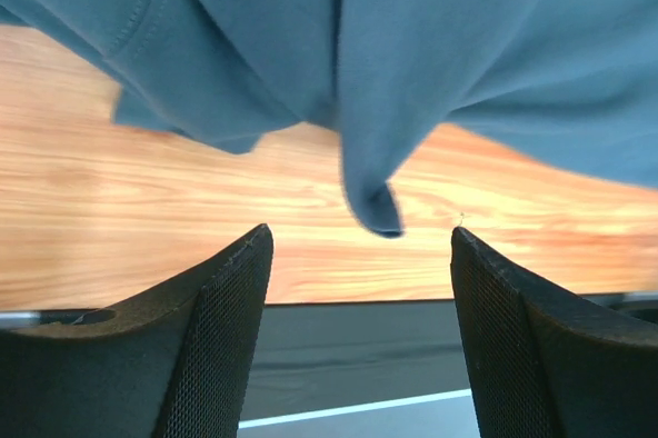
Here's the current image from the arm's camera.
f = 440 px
(1) By how much should the gripper move forward to bring its tips level with the cloth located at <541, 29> in meters?
Solution: 0.116 metres
(2) Relative to my gripper, is the cloth on the left or the right?
Solution: right
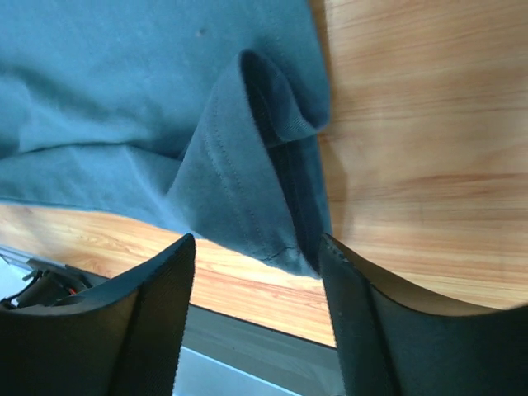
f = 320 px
(3) By how much should the gripper move forward to bring its tips level with the cloth located at <173, 115> in meters?
Solution: 0.063 metres
(4) Relative to my gripper, is the cloth located at <173, 115> on the left or the right?
Solution: left
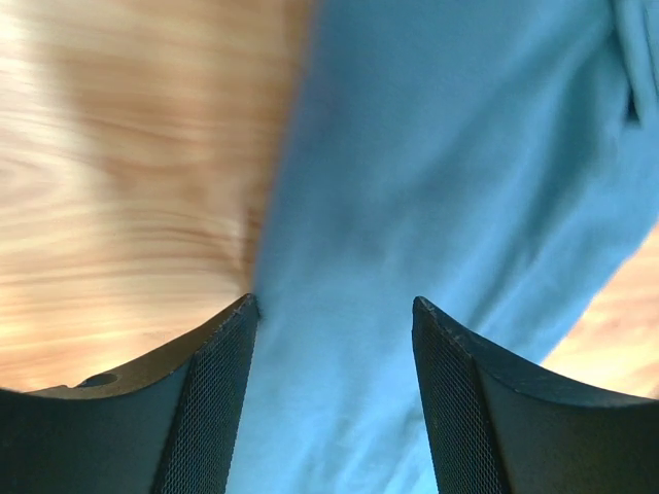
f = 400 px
(5) By how much should the gripper move forward to bring its tips level with the cloth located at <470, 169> in meters?
Solution: 0.042 metres
(6) Relative to my gripper, is the cloth on the left or the right?
Solution: right
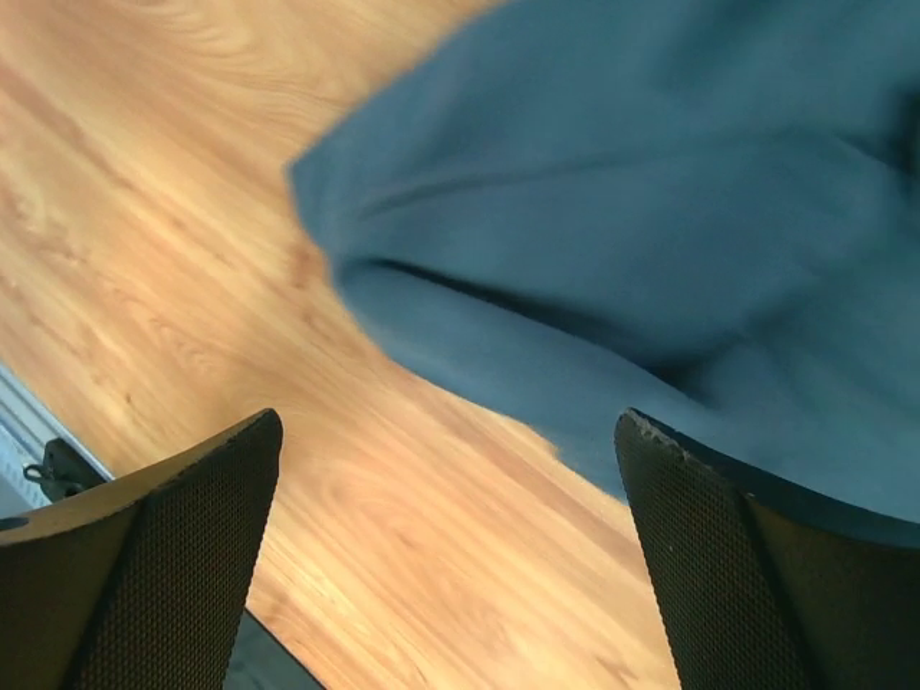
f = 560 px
(7) By how much should the gripper move forward to bring its tips level with the cloth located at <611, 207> in meters?
Solution: 0.063 metres
(8) Relative to my gripper, is the cloth on the left or the right?
Solution: right
